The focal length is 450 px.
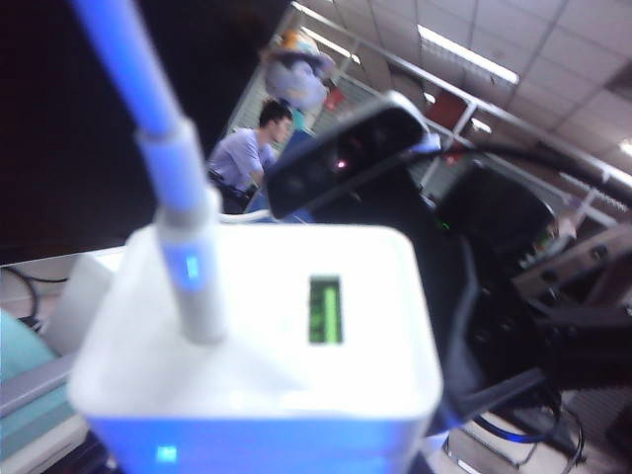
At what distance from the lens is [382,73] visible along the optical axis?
5.240m

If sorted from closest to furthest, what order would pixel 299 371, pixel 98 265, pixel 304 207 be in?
pixel 299 371 → pixel 304 207 → pixel 98 265

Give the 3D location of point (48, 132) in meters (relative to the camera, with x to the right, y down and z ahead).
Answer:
(-0.152, -0.058, 0.249)

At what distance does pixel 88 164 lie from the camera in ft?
0.962

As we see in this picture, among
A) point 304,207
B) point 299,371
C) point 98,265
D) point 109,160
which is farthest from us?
point 98,265

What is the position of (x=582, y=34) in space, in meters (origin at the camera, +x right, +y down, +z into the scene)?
(1.756, -1.391, 3.061)

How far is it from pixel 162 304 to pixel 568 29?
12.402 ft

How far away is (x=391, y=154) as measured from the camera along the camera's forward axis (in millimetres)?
192

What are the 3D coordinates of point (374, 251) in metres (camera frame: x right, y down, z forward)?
(0.008, 0.002, 0.073)

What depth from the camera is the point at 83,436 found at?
344 millimetres

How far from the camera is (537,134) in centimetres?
475.9

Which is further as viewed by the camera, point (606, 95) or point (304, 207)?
point (606, 95)

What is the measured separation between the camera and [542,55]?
3.514m

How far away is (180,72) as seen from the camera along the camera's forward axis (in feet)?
1.064

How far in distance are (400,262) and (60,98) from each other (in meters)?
0.243

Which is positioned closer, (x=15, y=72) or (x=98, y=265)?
(x=15, y=72)

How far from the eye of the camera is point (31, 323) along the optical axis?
0.499 metres

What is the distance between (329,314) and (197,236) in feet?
0.072

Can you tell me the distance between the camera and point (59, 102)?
0.243m

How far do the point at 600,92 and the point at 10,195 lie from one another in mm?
4084

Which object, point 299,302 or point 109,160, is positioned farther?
point 109,160

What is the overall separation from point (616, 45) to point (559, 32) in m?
0.394
